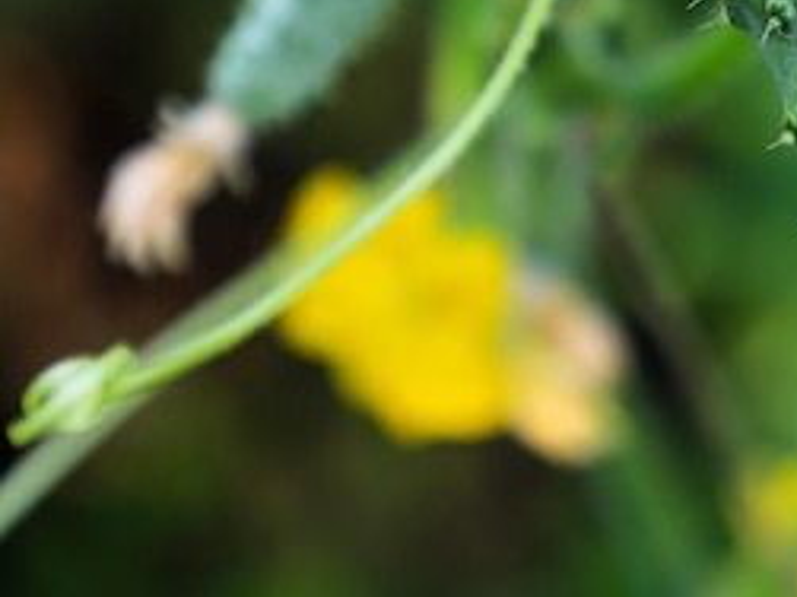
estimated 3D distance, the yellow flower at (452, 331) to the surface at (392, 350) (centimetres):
0.8
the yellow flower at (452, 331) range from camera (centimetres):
45.2
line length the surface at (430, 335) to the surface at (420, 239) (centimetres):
1.2
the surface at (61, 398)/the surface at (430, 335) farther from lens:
surface at (430, 335)
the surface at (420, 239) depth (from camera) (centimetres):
45.7
